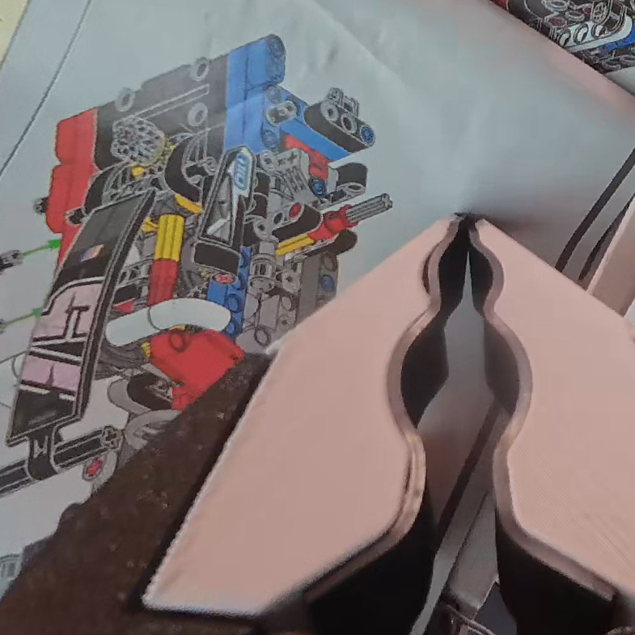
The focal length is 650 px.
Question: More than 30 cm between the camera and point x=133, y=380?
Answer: Nope.

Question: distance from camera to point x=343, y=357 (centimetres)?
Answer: Roughly 9.7 cm.

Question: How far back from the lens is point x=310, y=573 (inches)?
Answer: Roughly 2.7 in.

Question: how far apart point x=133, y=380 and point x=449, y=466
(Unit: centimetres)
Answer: Roughly 6.9 cm.

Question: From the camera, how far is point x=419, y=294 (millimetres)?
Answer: Roughly 108 mm.

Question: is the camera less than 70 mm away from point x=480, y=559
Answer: Nope.

